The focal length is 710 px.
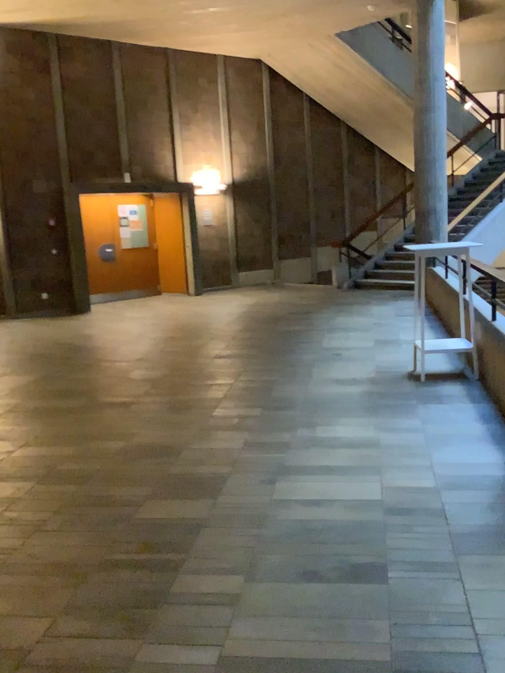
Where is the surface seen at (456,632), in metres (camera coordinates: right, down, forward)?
(0.73, 1.06, 2.57)

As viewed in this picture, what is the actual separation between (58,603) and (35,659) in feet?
1.18

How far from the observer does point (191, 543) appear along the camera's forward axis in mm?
3395

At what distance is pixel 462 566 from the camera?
302 cm

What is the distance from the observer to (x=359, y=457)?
4.41m

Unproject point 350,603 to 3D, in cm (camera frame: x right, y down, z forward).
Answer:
(38, 104, 280)

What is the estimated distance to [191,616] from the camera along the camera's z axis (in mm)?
2783

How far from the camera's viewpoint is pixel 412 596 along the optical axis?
2815 mm

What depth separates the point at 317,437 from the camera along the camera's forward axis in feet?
15.8

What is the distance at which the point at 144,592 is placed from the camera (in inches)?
117

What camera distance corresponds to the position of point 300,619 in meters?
2.71

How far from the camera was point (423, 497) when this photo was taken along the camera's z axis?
3.75 meters

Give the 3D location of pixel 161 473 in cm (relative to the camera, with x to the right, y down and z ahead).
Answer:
(-55, 83, 432)
